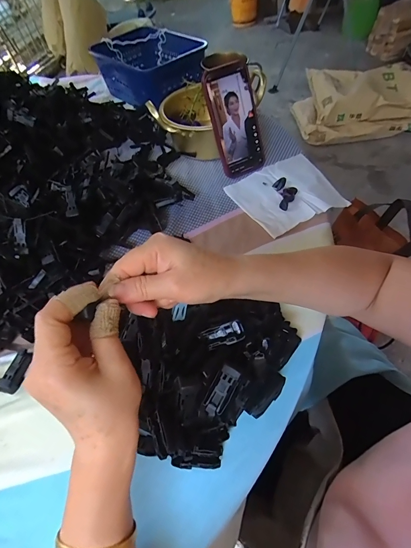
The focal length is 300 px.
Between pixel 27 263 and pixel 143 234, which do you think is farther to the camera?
pixel 143 234

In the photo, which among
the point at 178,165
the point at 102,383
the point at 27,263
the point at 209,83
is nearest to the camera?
the point at 102,383

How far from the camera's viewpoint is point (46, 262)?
388mm

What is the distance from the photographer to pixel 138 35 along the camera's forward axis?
75.9cm

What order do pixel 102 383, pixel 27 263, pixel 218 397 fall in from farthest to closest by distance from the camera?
1. pixel 27 263
2. pixel 218 397
3. pixel 102 383

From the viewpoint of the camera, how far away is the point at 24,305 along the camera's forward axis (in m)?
0.349

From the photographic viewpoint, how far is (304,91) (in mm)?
2287

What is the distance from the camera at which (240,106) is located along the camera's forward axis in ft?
1.589

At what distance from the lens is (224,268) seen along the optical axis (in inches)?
9.84

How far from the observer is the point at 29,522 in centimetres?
27.0

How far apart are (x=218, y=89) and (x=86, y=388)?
45.8cm

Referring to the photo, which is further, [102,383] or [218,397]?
[218,397]

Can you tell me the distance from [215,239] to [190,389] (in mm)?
232

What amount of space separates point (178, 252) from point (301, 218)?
27.1cm

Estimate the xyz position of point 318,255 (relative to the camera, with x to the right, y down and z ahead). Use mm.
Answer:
(117, -19, 314)

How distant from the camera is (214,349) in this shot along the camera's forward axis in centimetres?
30.6

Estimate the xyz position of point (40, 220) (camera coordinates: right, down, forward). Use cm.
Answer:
(-21.6, -7.0, 39.7)

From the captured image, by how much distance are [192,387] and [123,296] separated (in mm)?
103

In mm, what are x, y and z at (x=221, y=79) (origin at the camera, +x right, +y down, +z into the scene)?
(25, -295, 461)

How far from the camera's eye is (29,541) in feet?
0.863

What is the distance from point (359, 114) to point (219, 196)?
6.443 ft

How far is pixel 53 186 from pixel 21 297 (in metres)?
0.209

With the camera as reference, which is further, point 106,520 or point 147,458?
point 147,458
